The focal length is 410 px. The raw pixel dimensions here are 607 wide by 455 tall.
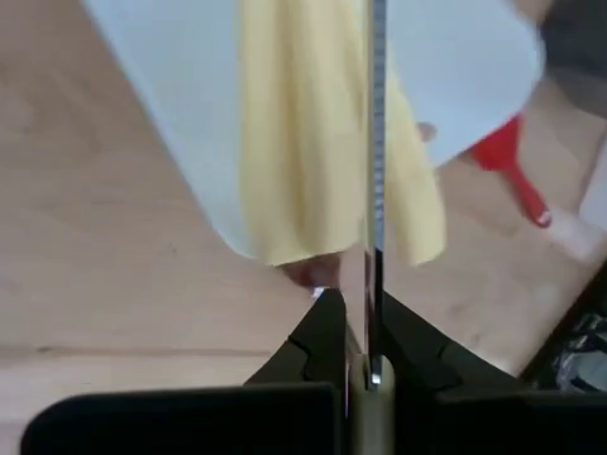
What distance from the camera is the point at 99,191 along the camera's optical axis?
172 millimetres

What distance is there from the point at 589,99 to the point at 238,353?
30.0 cm

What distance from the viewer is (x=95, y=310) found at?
0.644 ft

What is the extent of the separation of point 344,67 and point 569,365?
64.3 cm

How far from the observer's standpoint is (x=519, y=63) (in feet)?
0.487

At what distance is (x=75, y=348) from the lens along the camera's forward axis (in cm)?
20.0

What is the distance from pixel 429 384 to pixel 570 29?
0.275 m

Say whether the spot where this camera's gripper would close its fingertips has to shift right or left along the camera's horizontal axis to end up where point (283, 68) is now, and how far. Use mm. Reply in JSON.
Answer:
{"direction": "left", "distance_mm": 19}

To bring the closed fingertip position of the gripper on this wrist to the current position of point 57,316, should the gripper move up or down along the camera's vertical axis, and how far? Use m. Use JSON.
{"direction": "down", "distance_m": 0.020}

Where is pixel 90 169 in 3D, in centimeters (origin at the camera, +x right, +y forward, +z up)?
(-8.5, 16.6, 2.3)

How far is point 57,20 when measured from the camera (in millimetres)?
139

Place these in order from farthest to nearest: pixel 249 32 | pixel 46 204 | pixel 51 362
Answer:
1. pixel 51 362
2. pixel 46 204
3. pixel 249 32

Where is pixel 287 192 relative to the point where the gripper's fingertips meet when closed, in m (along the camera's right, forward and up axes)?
(-0.018, 0.010, 0.030)

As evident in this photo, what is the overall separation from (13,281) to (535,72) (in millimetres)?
223

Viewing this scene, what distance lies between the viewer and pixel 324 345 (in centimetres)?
7.2

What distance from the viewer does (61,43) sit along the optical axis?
0.142 metres

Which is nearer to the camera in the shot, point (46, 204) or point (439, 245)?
point (439, 245)

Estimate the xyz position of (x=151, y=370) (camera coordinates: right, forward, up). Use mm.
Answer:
(-86, 232, -81)

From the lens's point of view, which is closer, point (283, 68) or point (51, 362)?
point (283, 68)

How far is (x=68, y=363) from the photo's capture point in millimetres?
203

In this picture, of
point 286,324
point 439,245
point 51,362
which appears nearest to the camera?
point 439,245

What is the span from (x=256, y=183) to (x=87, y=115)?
83mm

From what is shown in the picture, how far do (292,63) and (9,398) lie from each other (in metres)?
0.203

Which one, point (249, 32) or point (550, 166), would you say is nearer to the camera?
point (249, 32)

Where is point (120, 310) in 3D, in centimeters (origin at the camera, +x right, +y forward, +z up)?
(-9.0, 20.3, -4.1)

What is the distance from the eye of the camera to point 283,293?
25.7 centimetres

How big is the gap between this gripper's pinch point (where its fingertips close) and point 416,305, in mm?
258
